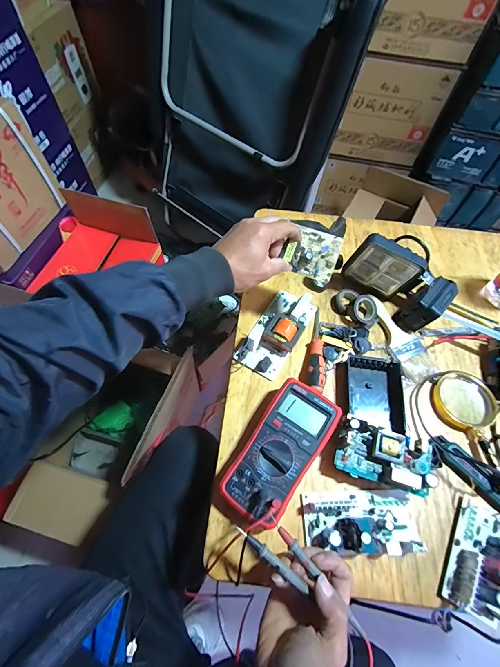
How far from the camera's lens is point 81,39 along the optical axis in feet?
4.018

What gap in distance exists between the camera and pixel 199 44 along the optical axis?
2.795 ft

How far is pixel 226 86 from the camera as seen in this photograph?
86.7cm

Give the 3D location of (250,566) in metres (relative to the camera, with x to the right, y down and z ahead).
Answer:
(0.000, 0.291, 0.396)

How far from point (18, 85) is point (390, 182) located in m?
1.234

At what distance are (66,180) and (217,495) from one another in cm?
132.3

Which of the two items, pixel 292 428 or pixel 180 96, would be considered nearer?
pixel 292 428

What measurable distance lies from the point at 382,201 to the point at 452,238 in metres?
0.571

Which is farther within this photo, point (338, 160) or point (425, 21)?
point (338, 160)

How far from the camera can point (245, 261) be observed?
1.292 ft

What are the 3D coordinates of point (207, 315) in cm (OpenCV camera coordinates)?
(-15.1, -6.3, 111.8)

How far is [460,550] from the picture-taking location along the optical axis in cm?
40.3

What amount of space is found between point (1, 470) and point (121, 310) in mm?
174

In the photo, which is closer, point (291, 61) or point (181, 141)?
point (291, 61)

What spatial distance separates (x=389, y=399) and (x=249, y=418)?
0.223 m

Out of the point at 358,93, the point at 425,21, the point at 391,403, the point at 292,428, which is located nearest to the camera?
the point at 292,428

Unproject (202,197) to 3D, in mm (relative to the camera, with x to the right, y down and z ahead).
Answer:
(-165, -474, 1104)

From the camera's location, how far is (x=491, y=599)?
37.1 centimetres

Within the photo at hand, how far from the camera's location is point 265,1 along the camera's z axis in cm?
72.4

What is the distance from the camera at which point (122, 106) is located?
1178mm

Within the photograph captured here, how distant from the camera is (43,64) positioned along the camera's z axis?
3.584 ft

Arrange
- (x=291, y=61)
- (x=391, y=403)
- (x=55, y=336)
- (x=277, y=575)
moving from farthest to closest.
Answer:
(x=291, y=61)
(x=391, y=403)
(x=277, y=575)
(x=55, y=336)

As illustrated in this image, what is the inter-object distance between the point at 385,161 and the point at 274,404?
1129mm
